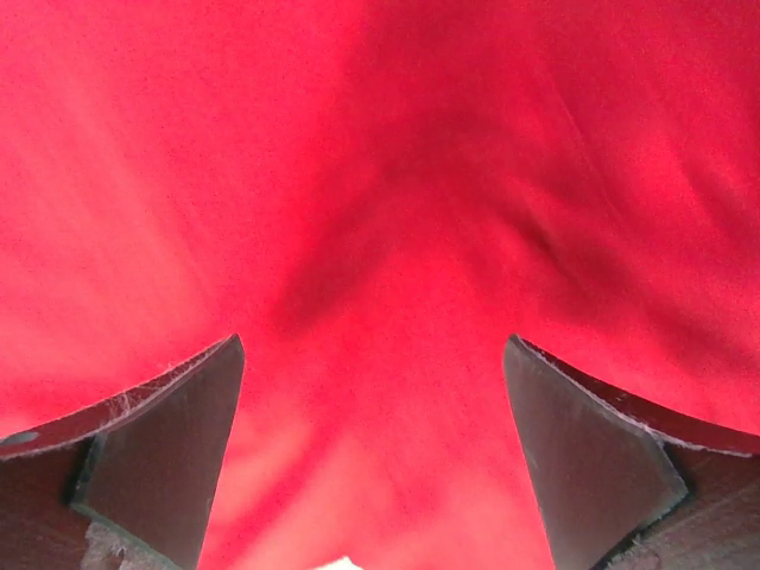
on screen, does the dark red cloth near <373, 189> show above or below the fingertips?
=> above
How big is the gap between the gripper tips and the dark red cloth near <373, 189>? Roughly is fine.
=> 5 centimeters
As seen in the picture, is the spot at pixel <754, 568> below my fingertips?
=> yes
